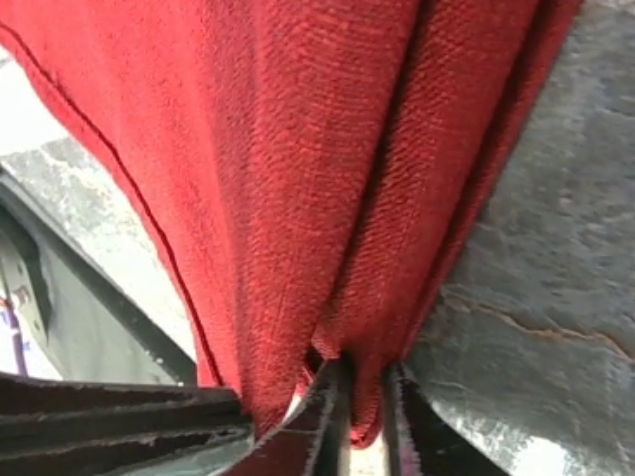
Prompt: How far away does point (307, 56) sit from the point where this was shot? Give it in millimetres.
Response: 96mm.

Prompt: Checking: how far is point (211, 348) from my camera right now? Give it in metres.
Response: 0.180m.

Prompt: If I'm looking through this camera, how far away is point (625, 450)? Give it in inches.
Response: 4.2in.

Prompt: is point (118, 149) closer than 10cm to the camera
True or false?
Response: False.

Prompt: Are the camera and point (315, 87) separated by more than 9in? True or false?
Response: False.

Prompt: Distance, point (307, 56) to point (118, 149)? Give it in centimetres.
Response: 12.6cm.

